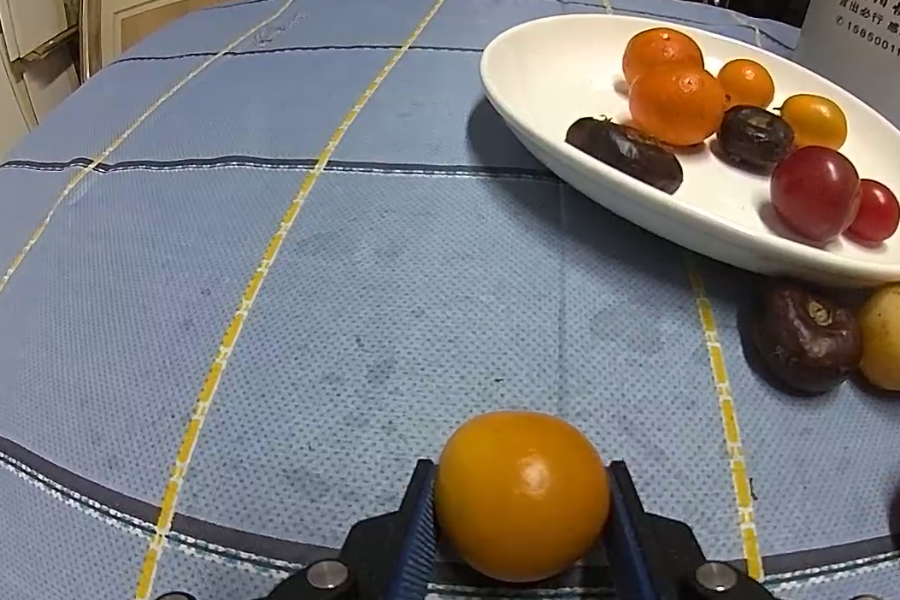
(1) How wide is the orange tomato at pixel column 524, row 501 from the gripper's point of view?
Solution: 36 mm
(2) Which lies at the greater depth: the white plate or the orange tomato at pixel column 524, row 501?
Solution: The white plate
